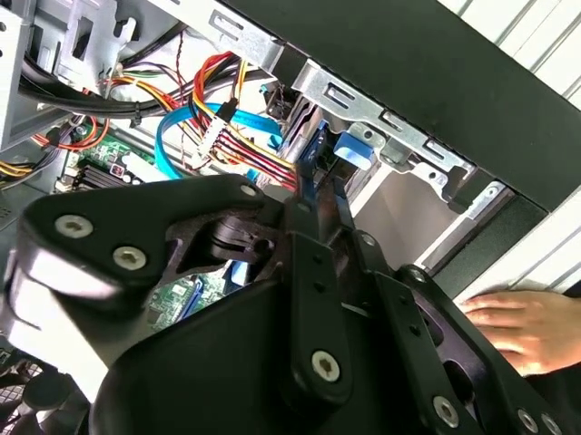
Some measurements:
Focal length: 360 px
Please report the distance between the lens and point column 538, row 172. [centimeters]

14.3 centimetres.

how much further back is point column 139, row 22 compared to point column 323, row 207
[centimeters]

12.1 centimetres.

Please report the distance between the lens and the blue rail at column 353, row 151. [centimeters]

15.1 centimetres.

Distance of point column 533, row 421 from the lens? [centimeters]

7.9 centimetres.

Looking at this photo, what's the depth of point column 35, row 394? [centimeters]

31.9 centimetres.

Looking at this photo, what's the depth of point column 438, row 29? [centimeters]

11.8 centimetres.

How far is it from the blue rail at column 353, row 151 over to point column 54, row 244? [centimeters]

11.6 centimetres.

